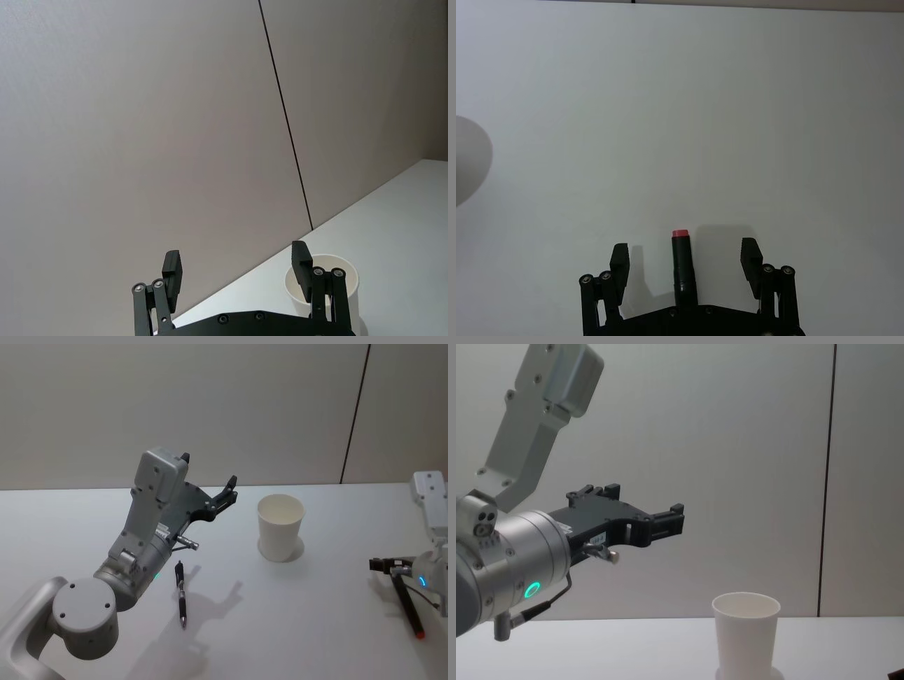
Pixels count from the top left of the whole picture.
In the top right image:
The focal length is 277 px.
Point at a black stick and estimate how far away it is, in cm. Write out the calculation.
Pixel: (681, 269)
Edge pixels: (673, 269), (693, 267)
Apparent size = √((693 - 673)² + (269 - 267)²) = 20 px
Physical size ≈ 1.5 cm
Depth = focal length · physical size / apparent size = 277 · 1.5 / 20 = 20.8 cm
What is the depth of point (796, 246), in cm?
24.9
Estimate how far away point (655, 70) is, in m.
0.29
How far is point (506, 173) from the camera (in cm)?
23.8
